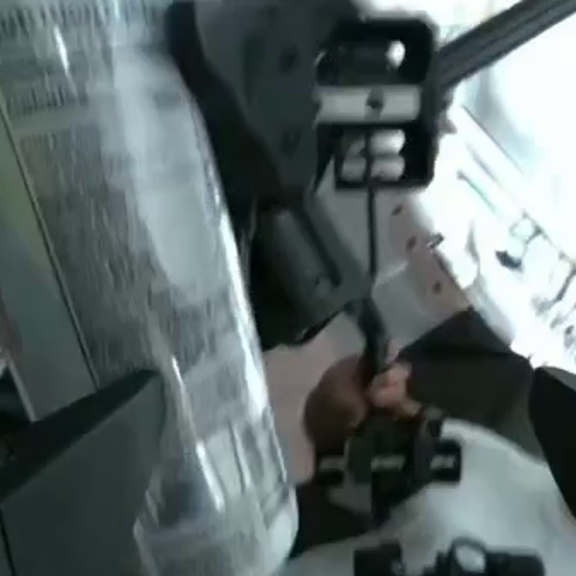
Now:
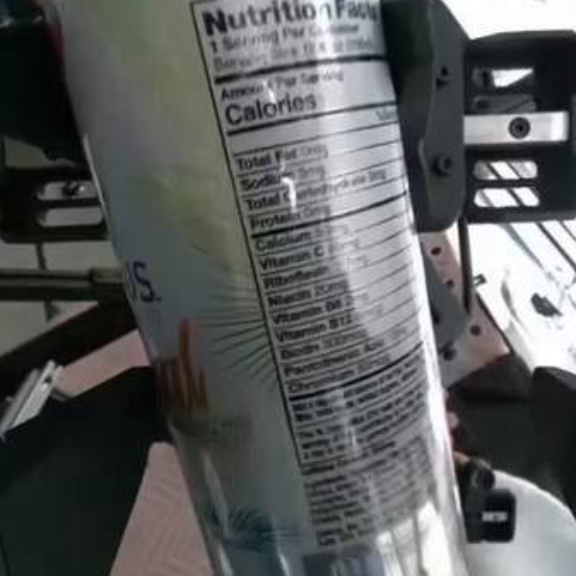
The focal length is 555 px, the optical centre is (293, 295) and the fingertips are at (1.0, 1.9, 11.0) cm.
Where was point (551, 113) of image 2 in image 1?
[404, 93]
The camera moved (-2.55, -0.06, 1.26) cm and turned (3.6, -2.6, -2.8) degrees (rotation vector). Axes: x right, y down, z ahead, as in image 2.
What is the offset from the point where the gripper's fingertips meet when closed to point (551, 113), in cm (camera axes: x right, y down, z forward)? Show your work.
In image 1: (404, 93)
Lens distortion: small
Without the rotation = (404, 93) rotated by (-3.6, 2.6, 2.8) degrees = (437, 136)
Shift in x = 437 - 551 = -114 px
Pixels from centre = 437 - 293 = 144 px
Depth = (focal length * move right - pixels from centre * move ahead) / shift = (555 * (-2.55) - 144 * 1.26) / (-114) = (-1415.25 - 181.44) / (-114) = -1596.69 / (-114) = 14.0 cm
Right of the camera = (x - centre x) * depth / focal length = (551 - 293) * 14.0 / 555 = 6.5 cm
Down from the camera = (y - centre y) * depth / focal length = (113 - 295) * 14.0 / 555 = -4.6 cm
From the fingertips = (right, down, depth) - fingertips = (6.5, -4.6, 14.0) - (1.0, 1.9, 11.0) = (5.5, -6.5, 3.0) cm
Is that point where the fingertips would close? no
